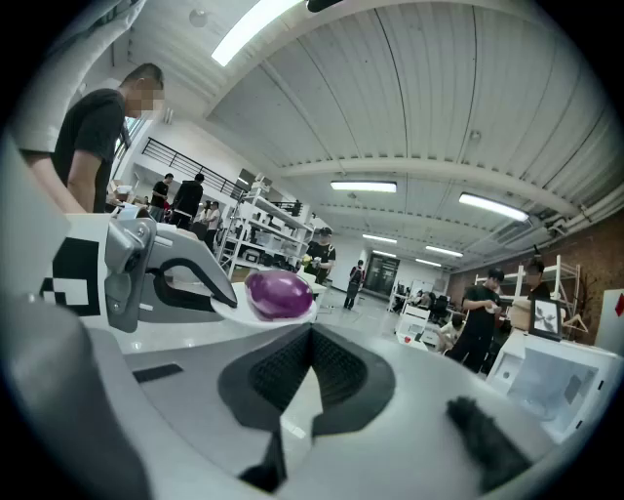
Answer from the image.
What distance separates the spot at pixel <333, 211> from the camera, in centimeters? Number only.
402.1

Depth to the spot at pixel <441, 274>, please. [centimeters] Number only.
375.2

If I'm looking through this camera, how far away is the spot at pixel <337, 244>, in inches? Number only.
182.1

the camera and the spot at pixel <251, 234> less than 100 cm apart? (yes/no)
No.

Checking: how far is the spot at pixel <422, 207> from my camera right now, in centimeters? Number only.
262.9

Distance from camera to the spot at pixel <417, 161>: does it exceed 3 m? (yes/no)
No.

